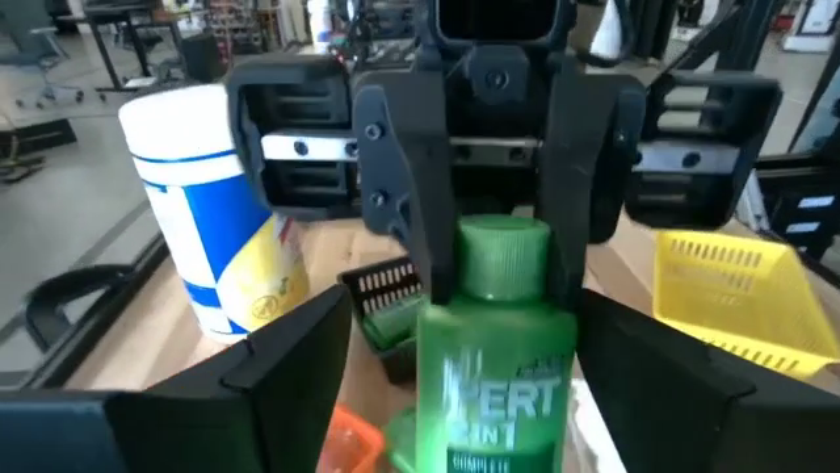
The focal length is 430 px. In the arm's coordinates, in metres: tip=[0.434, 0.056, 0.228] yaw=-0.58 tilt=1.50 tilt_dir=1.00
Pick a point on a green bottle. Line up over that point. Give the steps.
Green bottle: at (492, 343)
Spot straight below the gripper: (462, 314)
Gap right in the image ≈ 0.005 m
Gap up in the image ≈ -0.021 m
Image right, in the arm's axes = (cos(yaw), sin(yaw)) = (cos(-0.58), sin(-0.58)) = (0.836, -0.548)
Image up, in the arm's axes = (-sin(yaw), cos(yaw)) = (0.548, 0.836)
Move = gap right · image right + gap up · image up = 0.005 · (0.836, -0.548) + (-0.021) · (0.548, 0.836) = (-0.007, -0.020) m
Target = tip + move = (0.434, 0.056) + (-0.007, -0.020) = (0.427, 0.036) m
Distance to move = √((-0.007)² + (-0.020)²) = 0.021 m
Lined up already (within 0.02 m)? 0.021 ≥ 0.02, so no
